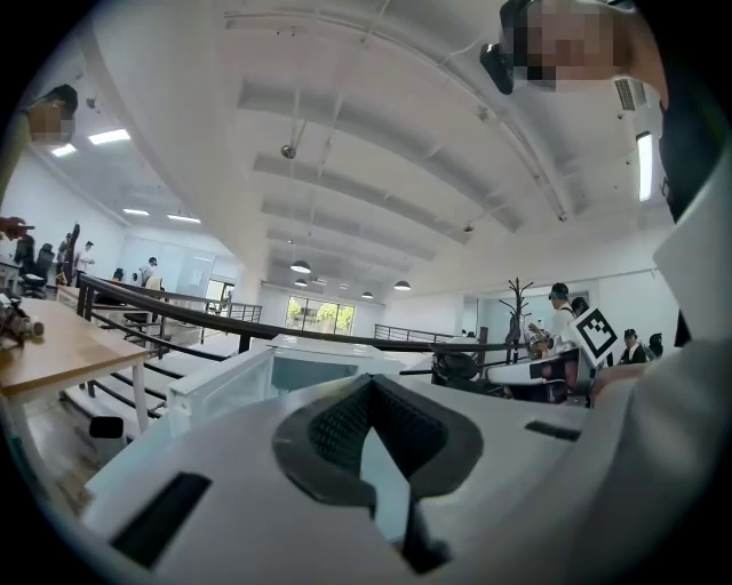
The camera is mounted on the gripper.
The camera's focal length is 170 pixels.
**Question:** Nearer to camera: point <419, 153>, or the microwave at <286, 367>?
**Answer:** The microwave at <286, 367>.

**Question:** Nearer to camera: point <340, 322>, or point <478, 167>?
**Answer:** Point <478, 167>.

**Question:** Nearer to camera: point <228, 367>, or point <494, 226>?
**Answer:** Point <228, 367>.

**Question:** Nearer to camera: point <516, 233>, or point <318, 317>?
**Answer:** Point <516, 233>.

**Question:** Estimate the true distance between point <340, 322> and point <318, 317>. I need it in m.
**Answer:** About 0.73 meters.

